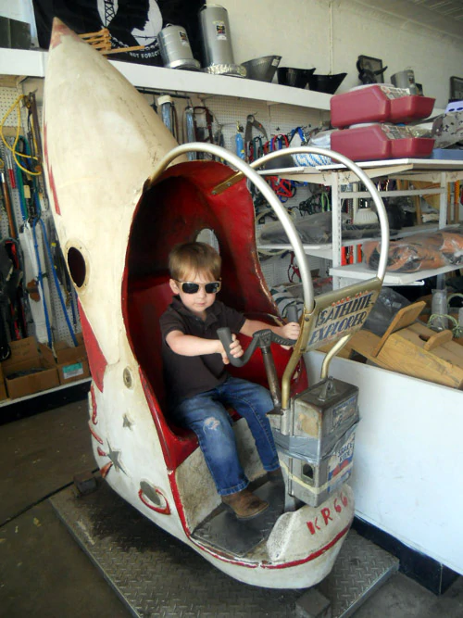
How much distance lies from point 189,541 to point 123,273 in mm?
1024

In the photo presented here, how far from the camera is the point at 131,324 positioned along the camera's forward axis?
197 centimetres

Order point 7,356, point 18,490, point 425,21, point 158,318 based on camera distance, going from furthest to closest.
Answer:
point 425,21, point 7,356, point 18,490, point 158,318

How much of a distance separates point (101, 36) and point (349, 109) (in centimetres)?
228

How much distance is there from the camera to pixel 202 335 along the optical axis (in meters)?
1.81

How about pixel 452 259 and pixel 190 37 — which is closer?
pixel 452 259

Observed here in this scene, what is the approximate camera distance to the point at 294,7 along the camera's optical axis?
5078 mm

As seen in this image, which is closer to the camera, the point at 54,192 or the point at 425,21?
the point at 54,192

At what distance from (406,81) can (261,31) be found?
2306 mm

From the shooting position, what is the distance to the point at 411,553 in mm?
1785

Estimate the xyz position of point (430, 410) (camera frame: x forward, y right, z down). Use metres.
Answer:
(1.65, 0.76, 0.39)

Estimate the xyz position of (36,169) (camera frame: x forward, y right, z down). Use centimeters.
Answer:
(331, -149, -107)

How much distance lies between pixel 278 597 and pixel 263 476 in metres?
0.45

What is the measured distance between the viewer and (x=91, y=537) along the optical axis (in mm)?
1976

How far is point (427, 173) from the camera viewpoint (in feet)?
10.3

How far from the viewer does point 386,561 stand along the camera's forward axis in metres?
1.81

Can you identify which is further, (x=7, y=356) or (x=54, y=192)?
(x=7, y=356)

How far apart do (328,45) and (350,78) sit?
0.61 meters

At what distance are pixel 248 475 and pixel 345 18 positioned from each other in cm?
620

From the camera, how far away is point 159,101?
373cm

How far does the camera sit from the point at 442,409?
162 cm

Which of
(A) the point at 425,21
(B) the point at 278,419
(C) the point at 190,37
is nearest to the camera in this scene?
(B) the point at 278,419

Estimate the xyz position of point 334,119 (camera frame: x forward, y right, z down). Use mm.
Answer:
(2482, 590, -1080)
